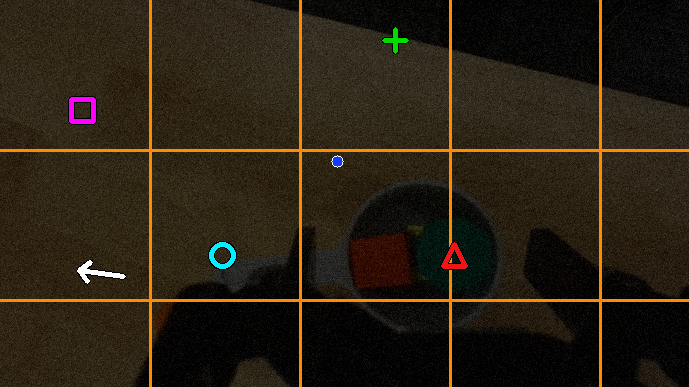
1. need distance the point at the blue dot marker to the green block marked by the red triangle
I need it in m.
0.114
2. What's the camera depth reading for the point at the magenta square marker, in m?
0.328
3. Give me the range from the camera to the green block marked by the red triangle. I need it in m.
0.212
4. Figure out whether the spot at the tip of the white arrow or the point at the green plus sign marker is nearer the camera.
point at the green plus sign marker
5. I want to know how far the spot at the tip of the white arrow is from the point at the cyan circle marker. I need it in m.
0.129
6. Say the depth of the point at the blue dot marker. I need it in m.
0.287
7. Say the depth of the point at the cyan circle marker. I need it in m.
0.303
